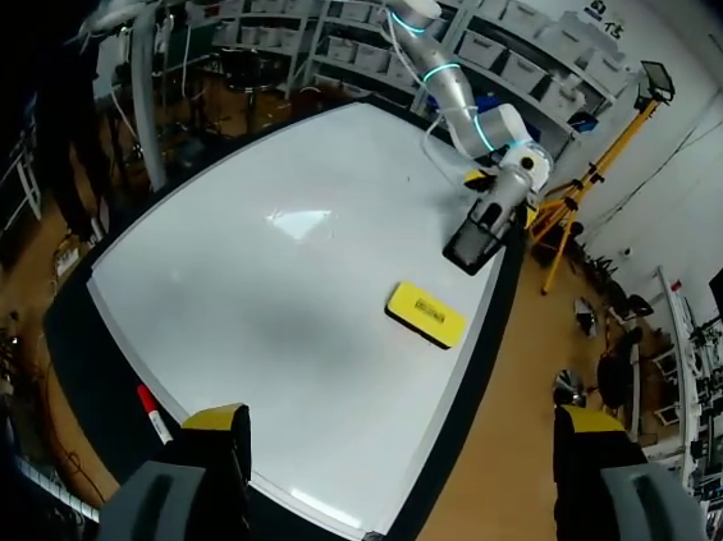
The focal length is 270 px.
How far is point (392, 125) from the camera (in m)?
0.672
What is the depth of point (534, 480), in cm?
106.6
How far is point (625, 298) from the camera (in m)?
1.535
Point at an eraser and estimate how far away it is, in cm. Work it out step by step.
Location: (428, 313)
Opposite edges: (390, 293), (462, 337)
Size in pixels = sqrt((462 - 390)^2 + (337 - 293)^2) = 84 px
Physical size ≈ 11.7 cm
Depth = focal length * physical size / size in pixels = 270 * 11.7 / 84 = 37.6 cm
